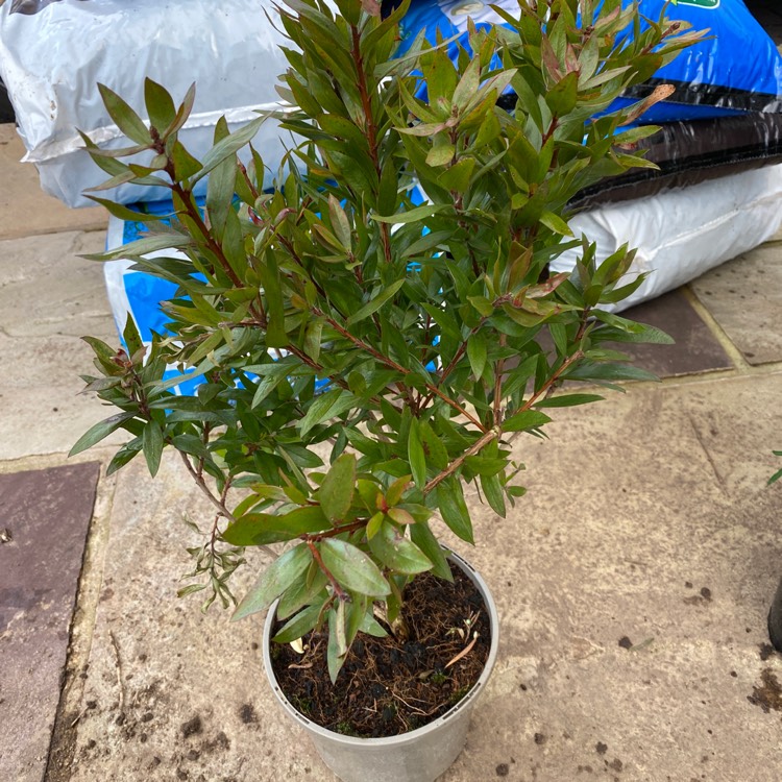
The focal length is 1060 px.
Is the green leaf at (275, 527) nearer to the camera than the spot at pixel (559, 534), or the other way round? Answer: the green leaf at (275, 527)
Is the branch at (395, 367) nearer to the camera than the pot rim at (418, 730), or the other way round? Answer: the branch
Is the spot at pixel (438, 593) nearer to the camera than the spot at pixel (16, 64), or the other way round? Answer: the spot at pixel (438, 593)
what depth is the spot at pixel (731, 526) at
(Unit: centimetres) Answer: 115.5 cm
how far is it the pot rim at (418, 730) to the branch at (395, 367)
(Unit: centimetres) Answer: 31.2 cm
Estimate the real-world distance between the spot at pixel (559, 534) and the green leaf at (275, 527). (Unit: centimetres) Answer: 65.3 cm
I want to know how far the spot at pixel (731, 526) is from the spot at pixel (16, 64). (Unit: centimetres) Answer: 91.7 cm
